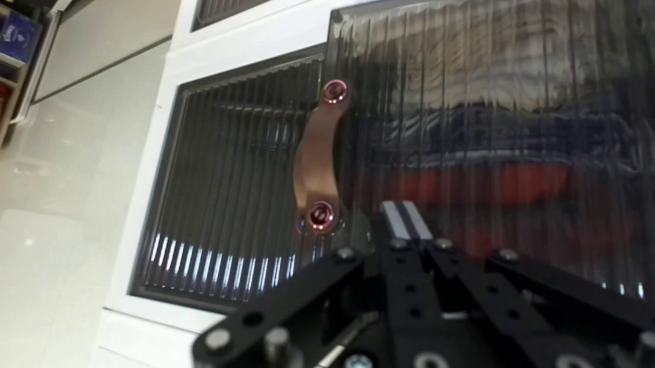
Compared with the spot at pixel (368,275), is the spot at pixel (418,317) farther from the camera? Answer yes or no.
No
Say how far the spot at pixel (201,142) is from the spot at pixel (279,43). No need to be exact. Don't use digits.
Eleven centimetres
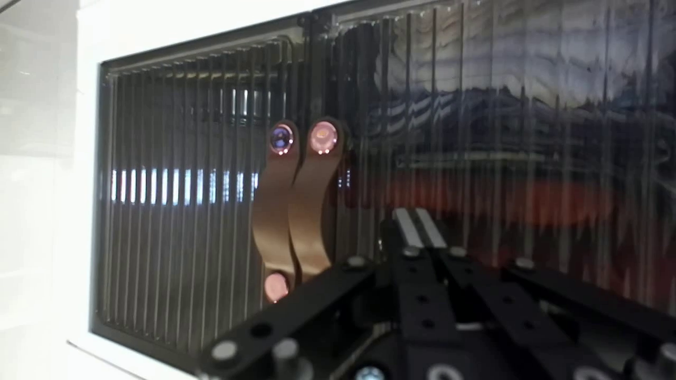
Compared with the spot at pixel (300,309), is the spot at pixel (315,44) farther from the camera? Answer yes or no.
Yes
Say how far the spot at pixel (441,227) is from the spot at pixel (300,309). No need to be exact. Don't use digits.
Eight centimetres
